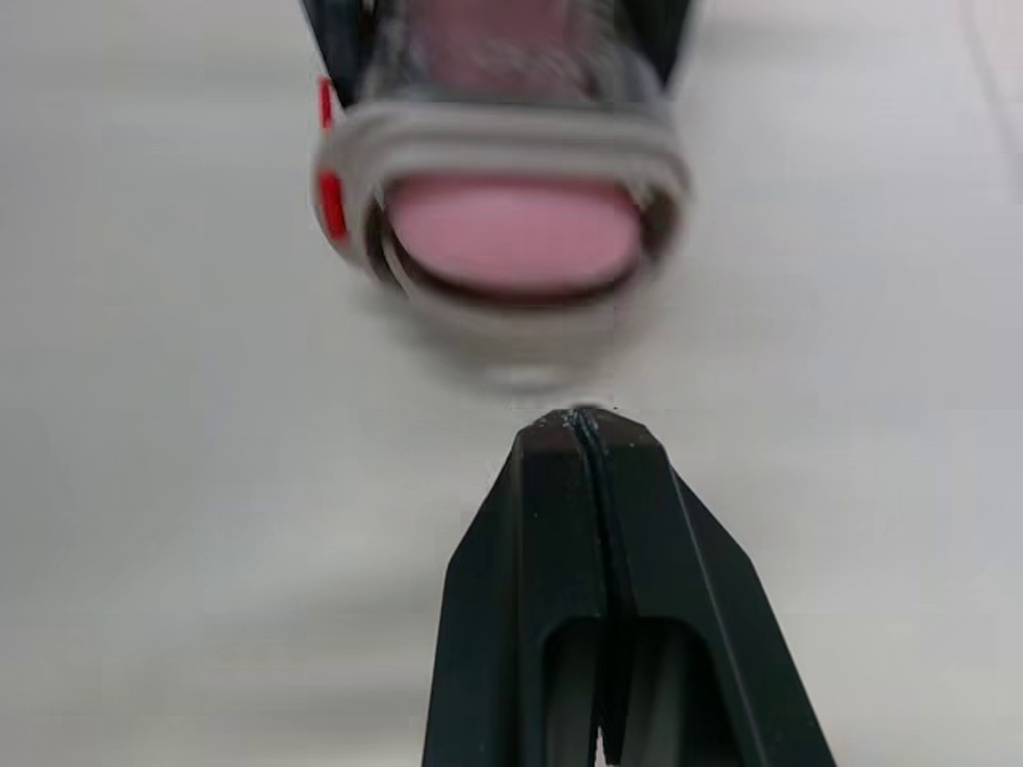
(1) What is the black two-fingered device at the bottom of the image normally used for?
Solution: It is normally used to grasp and move objects.
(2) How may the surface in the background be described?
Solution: A plain, whitish surface
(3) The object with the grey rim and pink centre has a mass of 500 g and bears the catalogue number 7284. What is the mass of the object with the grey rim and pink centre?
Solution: 500 g
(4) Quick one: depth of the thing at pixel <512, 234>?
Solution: 11.7 cm
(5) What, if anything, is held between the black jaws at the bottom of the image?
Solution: Nothing is visibly held between the black jaws.
